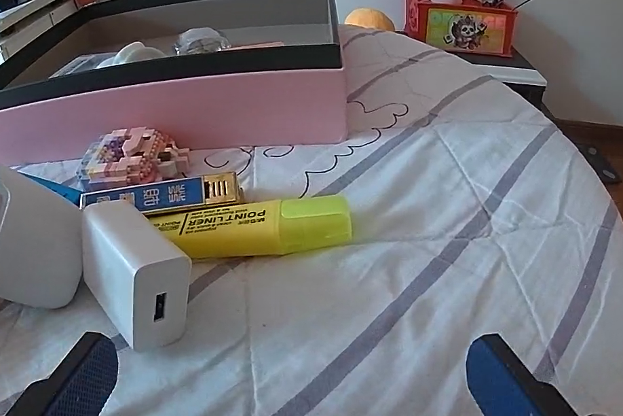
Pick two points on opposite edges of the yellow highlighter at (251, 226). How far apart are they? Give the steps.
Physical size ≈ 2.4 cm
Edges: (249, 203), (254, 256)
Apparent size = sqrt((254 - 249)^2 + (256 - 203)^2) = 53 px
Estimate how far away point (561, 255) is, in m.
0.158
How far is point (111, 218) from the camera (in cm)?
14.9
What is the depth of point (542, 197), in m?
0.186
